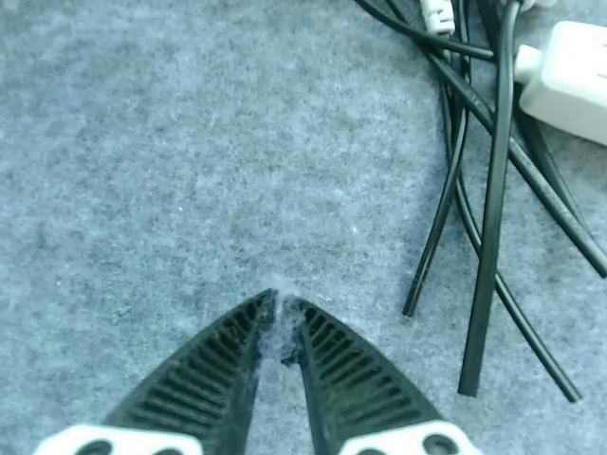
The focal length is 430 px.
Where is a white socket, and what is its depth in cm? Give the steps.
Location: (569, 81)
Opposite edges: (560, 22), (560, 129)
Apparent span = 129 − 22 = 107 px
Physical span ≈ 3.4 cm
Depth = focal length × physical span ÷ apparent span = 430 × 3.4 ÷ 107 = 13.7 cm
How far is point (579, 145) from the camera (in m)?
0.154
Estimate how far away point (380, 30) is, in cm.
16.2
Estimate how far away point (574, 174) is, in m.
0.152
